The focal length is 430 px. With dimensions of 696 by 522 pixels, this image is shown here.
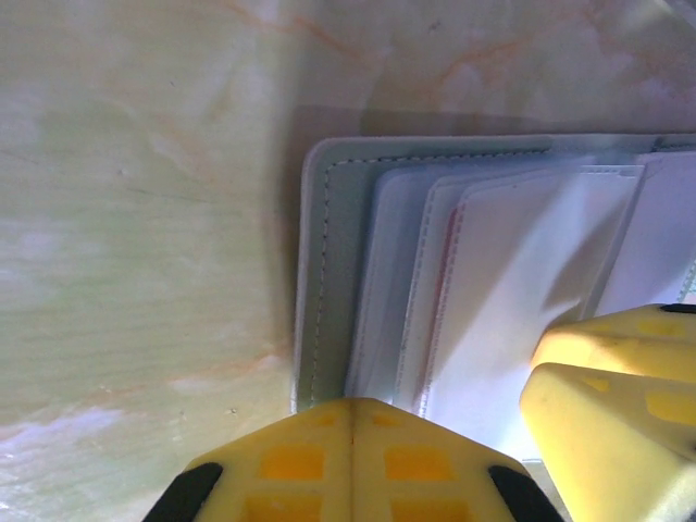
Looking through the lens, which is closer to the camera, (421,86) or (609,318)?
(421,86)

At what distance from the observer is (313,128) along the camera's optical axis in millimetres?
70

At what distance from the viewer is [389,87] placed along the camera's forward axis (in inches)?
2.89

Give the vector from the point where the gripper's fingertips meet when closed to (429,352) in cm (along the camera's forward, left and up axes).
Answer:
(0.2, -1.7, 0.9)

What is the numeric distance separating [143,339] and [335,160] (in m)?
0.04

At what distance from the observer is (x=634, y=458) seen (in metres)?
0.08

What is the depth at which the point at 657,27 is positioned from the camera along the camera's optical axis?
0.10 metres

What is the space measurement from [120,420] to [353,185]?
5.8 centimetres

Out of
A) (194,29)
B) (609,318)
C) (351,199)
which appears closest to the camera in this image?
(194,29)

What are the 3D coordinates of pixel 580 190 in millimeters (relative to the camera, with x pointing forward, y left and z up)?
(103, -56, 17)

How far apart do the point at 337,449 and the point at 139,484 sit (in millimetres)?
42

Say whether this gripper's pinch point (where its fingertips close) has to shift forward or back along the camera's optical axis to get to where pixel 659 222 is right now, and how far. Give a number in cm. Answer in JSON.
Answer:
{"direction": "forward", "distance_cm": 3.8}

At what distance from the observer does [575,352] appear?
0.373ft

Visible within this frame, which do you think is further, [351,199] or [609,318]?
[609,318]

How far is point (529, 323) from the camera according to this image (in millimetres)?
112

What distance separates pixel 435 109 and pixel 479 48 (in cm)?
1.4

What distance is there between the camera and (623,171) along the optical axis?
11.2 cm

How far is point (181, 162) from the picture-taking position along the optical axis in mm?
62

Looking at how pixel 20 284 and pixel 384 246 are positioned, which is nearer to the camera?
pixel 20 284

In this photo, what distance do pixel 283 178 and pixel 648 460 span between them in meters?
0.08

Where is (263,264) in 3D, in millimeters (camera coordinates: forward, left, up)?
(75, 15, -1)

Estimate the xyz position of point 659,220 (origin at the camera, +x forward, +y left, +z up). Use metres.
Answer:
(0.132, -0.098, 0.013)

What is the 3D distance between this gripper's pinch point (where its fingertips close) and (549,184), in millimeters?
65

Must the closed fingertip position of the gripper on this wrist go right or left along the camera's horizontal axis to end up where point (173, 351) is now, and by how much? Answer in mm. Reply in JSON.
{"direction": "left", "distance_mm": 31}

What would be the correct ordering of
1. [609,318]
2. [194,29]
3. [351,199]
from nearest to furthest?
[194,29], [351,199], [609,318]

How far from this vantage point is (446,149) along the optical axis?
83 millimetres

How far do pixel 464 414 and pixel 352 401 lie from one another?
0.140 ft
